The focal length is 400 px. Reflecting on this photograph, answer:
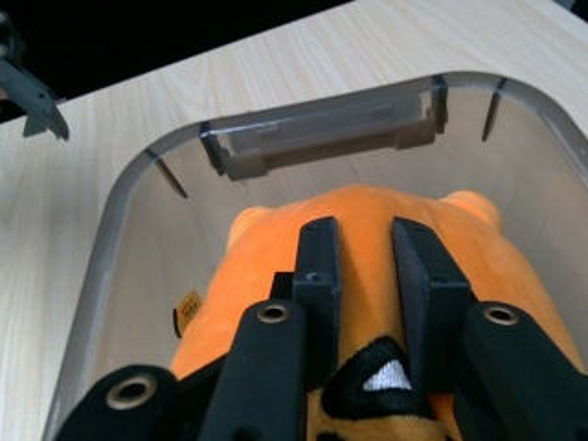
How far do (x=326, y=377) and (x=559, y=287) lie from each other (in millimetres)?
98

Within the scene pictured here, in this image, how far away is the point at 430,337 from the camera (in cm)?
7.1

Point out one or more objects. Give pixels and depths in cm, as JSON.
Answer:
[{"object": "toy", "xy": [366, 241], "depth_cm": 9.6}]

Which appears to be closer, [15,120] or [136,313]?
[136,313]

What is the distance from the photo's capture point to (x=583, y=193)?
0.384 ft

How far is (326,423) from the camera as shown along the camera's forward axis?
2.76 inches

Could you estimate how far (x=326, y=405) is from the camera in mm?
72

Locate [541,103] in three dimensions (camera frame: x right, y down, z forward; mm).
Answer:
(87, -41, 134)

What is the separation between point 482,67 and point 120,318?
1.139 feet

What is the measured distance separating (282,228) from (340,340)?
0.048 m

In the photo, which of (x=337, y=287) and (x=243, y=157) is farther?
(x=243, y=157)

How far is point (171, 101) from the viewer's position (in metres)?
0.396

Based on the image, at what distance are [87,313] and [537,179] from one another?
0.159m

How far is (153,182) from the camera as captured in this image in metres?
0.159

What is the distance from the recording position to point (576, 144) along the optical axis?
12.2cm

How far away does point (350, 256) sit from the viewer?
9.3 centimetres

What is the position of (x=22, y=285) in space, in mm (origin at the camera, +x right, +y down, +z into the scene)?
(-197, 48, 305)

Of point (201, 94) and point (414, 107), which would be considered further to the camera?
point (201, 94)
